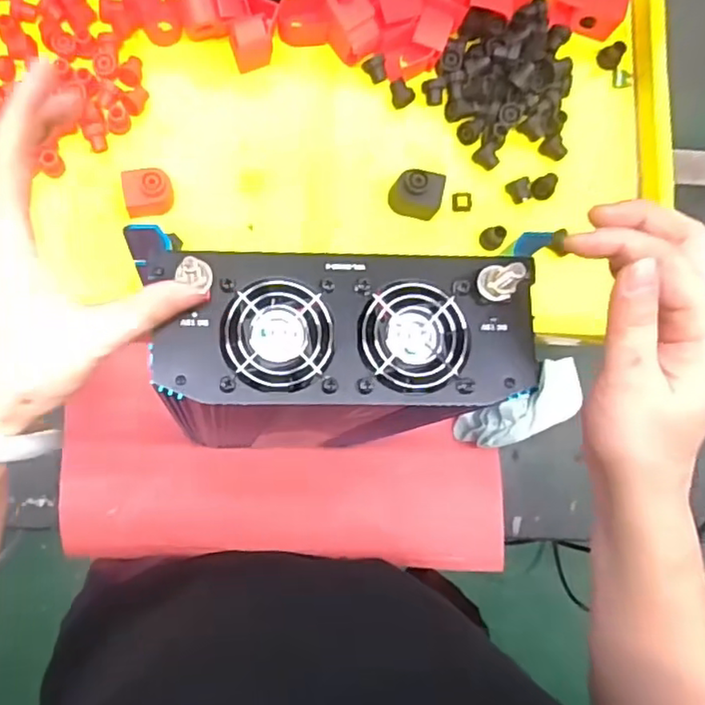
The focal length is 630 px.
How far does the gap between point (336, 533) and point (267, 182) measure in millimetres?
353

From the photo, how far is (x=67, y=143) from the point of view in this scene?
1.719ft

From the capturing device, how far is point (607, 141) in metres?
0.63

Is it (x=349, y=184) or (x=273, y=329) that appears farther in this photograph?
(x=349, y=184)

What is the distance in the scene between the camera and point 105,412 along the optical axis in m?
0.59

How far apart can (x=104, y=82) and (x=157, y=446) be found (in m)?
0.33

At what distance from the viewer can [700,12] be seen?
1080mm

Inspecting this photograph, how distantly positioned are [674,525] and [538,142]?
396 mm

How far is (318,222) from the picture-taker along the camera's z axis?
57.1 cm

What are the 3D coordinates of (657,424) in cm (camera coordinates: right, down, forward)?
(12.9, 3.3, 30.0)

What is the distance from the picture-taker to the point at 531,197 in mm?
596

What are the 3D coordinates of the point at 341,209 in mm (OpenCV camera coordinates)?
(-16, -126, 579)

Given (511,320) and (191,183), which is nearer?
(511,320)

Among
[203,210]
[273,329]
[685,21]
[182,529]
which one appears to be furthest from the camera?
[685,21]

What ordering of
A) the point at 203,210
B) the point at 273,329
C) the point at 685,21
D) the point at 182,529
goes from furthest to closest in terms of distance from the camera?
1. the point at 685,21
2. the point at 182,529
3. the point at 203,210
4. the point at 273,329

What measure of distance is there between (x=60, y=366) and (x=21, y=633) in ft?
1.49

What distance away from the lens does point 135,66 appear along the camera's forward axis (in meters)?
0.54

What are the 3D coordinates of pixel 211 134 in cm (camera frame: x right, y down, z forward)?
(-12.8, -18.9, 55.2)

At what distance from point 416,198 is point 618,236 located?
0.27 m

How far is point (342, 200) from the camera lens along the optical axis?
1.903ft

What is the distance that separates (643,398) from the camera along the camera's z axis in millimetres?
297

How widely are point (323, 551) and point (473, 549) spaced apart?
5.91 inches

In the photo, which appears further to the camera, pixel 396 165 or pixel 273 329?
pixel 396 165
